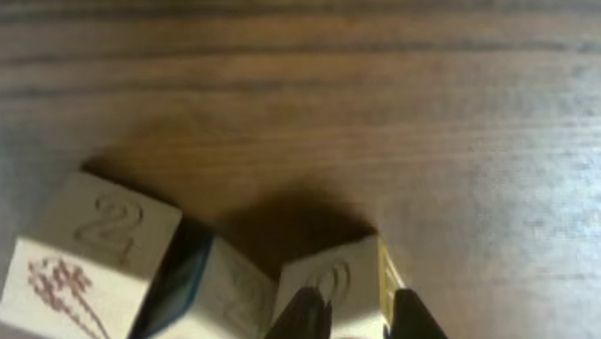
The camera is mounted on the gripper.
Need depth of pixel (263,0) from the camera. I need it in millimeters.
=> Somewhere near 125 mm.
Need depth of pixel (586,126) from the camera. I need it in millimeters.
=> Somewhere near 134 mm.
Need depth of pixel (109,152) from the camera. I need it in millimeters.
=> Somewhere near 151 mm.
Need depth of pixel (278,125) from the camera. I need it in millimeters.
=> Somewhere near 142 mm.
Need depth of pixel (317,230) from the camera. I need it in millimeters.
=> Somewhere near 158 mm.
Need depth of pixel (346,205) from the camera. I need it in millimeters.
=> Somewhere near 153 mm.
